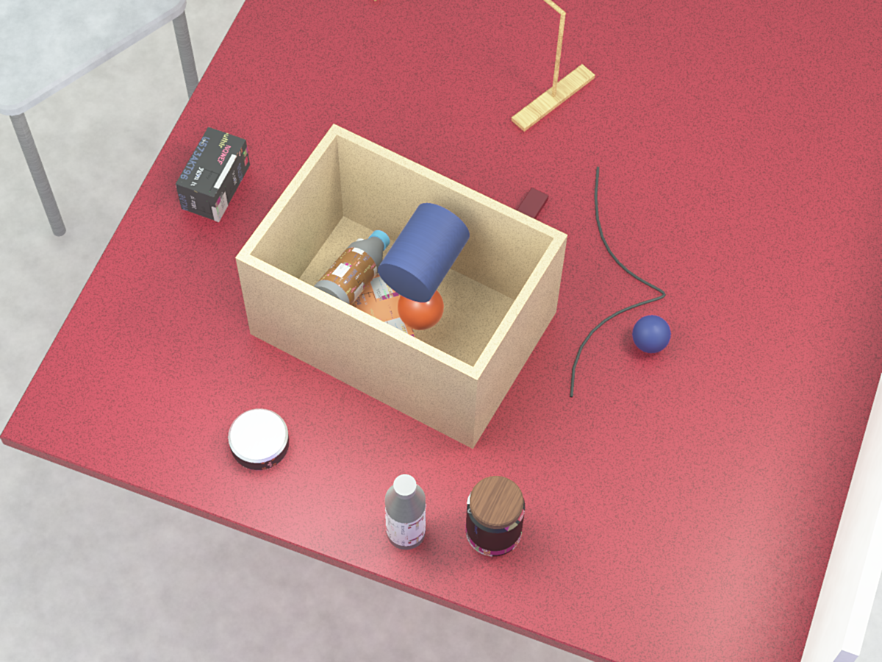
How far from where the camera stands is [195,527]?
314.5cm

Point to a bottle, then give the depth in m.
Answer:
(405, 513), 2.161 m

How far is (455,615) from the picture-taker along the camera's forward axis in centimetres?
306.5

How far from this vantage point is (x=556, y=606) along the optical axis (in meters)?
2.230

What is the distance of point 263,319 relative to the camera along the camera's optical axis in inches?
92.87

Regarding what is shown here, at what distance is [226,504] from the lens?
2.297 meters

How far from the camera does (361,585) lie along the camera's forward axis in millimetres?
3091

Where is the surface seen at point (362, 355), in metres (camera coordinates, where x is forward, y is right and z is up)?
(2.279, -0.110, -0.035)

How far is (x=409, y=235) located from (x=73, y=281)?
1364mm

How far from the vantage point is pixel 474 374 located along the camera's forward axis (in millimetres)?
2153

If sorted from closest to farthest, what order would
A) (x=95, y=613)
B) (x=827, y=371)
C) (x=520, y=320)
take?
(x=520, y=320), (x=827, y=371), (x=95, y=613)

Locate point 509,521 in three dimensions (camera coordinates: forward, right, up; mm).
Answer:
(2168, 92, -254)

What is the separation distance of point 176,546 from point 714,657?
1277mm

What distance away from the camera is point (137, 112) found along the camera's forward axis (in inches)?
142.30

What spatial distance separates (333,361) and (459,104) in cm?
53.5

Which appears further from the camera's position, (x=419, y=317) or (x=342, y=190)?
(x=342, y=190)

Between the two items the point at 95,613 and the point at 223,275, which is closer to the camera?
the point at 223,275

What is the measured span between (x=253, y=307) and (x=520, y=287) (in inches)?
15.66
